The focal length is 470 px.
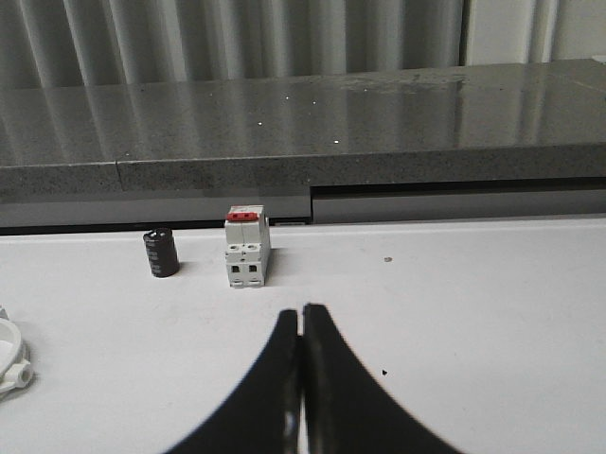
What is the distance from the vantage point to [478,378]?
1.121ft

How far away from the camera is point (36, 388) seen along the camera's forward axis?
0.366 metres

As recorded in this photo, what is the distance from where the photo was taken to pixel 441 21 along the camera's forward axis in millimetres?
1001

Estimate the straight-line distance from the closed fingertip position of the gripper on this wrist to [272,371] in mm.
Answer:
35

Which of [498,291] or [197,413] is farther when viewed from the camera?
[498,291]

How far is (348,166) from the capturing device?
537 millimetres

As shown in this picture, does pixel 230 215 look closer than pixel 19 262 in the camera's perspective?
Yes

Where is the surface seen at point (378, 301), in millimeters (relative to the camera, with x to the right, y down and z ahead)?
(73, 79, 434)

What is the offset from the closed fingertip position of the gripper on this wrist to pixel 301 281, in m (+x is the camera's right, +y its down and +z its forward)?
(-0.001, 0.034, 0.357)

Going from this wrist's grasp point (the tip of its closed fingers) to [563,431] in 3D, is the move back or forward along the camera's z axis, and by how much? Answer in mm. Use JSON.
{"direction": "forward", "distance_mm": 180}

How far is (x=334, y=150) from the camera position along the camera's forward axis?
1.787ft

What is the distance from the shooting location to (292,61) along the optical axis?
1.071m

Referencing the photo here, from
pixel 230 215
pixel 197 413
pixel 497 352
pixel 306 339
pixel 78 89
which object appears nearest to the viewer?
pixel 306 339

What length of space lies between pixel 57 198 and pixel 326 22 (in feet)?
2.298

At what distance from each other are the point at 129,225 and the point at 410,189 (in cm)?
36.1

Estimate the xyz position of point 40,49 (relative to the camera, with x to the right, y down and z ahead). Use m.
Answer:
(-0.602, -0.387, 1.092)

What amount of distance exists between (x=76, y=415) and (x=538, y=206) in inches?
20.53

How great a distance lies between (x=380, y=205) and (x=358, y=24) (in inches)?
24.31

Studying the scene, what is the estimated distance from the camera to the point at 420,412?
1.044ft

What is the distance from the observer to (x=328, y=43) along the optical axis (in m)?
1.053

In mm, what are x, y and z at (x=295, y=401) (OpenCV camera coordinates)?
(-1, 30, 75)

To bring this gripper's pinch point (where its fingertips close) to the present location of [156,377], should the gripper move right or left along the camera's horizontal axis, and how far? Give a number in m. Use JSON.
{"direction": "left", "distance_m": 0.115}

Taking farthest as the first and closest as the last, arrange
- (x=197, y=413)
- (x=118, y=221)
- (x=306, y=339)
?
(x=118, y=221) > (x=197, y=413) > (x=306, y=339)

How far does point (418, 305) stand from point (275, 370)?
0.363 metres

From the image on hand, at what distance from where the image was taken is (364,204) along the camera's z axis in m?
0.576

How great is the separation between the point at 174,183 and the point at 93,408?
11.05 inches

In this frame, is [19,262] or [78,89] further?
[78,89]
